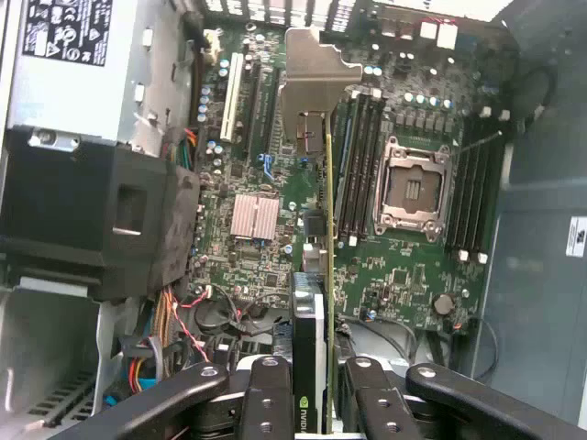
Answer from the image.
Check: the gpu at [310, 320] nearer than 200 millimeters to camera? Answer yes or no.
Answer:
Yes.
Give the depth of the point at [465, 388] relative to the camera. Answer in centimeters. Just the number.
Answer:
9.1
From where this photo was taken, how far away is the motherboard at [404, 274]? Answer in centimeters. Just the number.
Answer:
37.8
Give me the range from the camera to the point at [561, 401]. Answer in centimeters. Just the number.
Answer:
29.1
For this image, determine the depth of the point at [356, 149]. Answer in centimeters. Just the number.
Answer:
36.9
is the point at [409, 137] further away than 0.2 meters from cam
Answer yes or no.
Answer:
Yes.
